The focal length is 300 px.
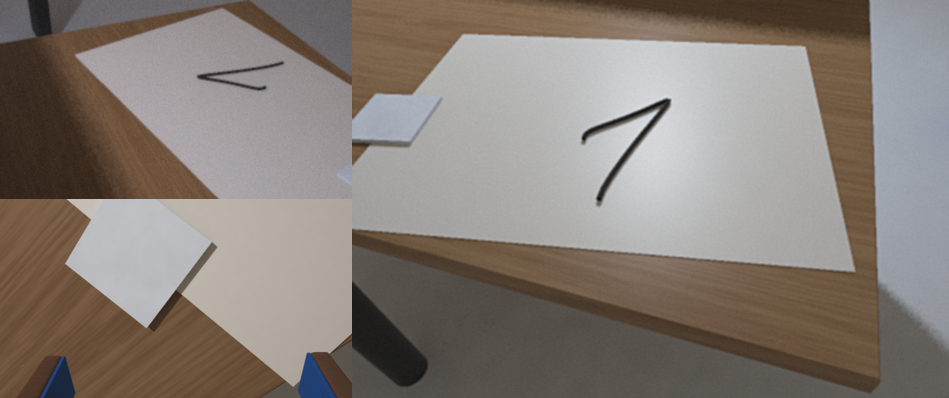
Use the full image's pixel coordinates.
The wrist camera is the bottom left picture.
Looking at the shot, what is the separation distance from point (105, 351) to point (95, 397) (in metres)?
0.055

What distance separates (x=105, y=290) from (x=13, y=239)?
11.0cm

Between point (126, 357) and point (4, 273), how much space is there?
0.506 ft

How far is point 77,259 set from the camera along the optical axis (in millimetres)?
277

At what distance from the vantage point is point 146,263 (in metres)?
0.264

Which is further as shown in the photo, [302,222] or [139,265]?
[139,265]

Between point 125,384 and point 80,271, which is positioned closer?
point 80,271

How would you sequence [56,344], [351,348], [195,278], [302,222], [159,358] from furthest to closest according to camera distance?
1. [351,348]
2. [56,344]
3. [159,358]
4. [195,278]
5. [302,222]

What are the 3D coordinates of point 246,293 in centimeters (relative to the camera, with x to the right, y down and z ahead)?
(6.2, -0.4, 25.6)

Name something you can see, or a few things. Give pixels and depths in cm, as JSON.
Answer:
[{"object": "tile", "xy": [136, 254], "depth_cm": 26.4}]

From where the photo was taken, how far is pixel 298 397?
108.9cm

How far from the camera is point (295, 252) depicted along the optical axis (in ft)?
0.791

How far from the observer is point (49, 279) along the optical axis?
29.5cm

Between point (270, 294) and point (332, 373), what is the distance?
149 mm

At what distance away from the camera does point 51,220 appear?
28.2 centimetres

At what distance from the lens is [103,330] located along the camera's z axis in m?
0.294

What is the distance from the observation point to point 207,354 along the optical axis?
10.88 inches

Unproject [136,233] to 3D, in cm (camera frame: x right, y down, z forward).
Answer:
(-3.5, -5.7, 26.0)
